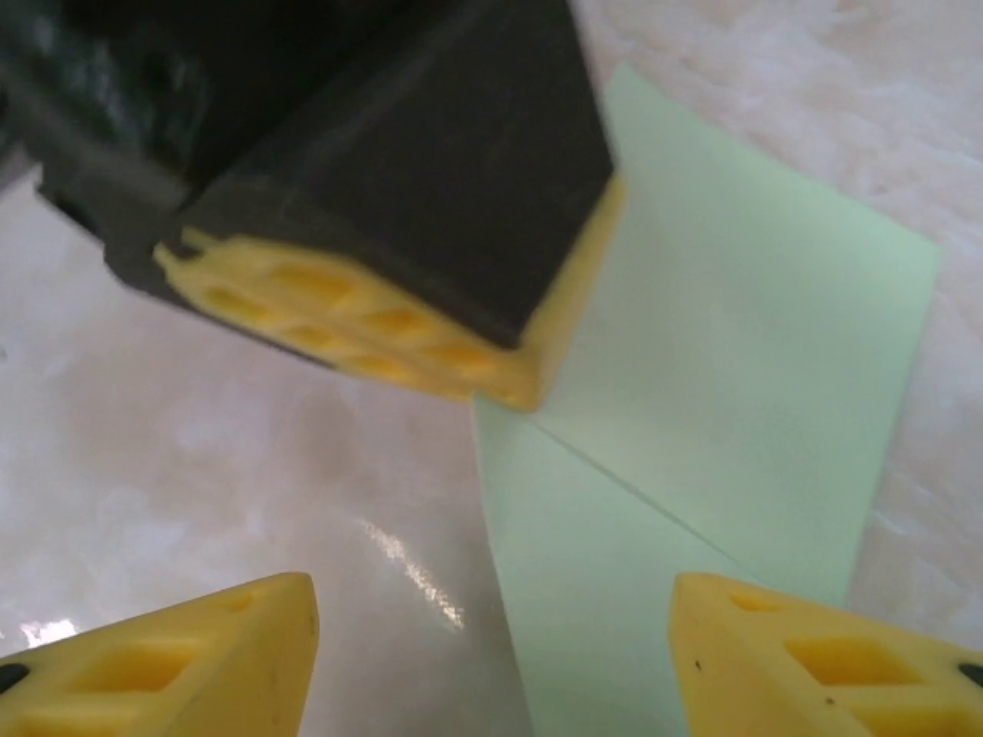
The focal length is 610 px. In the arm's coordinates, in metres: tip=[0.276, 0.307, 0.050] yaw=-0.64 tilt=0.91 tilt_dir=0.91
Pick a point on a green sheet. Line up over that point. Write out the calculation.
Green sheet: pixel (711, 433)
Where the gripper would land: (488, 622)
Offset right in the picture ≈ 0.055 m
Offset up in the picture ≈ 0.043 m
Picture right, in the arm's axes = (cos(yaw), sin(yaw)) = (cos(-0.64), sin(-0.64)) = (0.802, -0.597)
Picture up, in the arm's axes = (-sin(yaw), cos(yaw)) = (0.597, 0.802)
Move = offset right · picture right + offset up · picture up = 0.055 · (0.802, -0.597) + 0.043 · (0.597, 0.802) = (0.070, 0.002) m
New position = tip + move = (0.276, 0.307) + (0.070, 0.002) = (0.346, 0.309) m
Length of the move = √(0.070² + 0.002²) = 0.070 m
Already lined up (within 0.02 m)? 0.070 ≥ 0.02, so no
